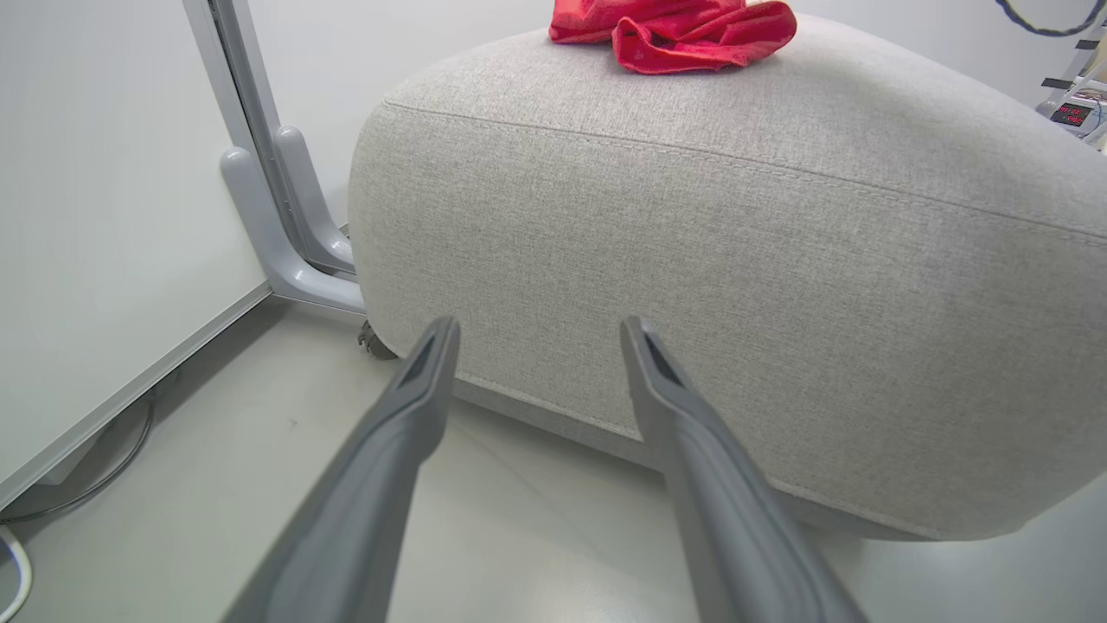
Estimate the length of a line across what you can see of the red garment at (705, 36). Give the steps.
Real span ≈ 17.4 cm
Opposite edges: (550, 36), (792, 36)
Span in the image = 792 − 550 = 242 px
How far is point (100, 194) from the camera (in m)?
0.34
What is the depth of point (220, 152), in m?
0.44
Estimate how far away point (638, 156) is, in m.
0.24
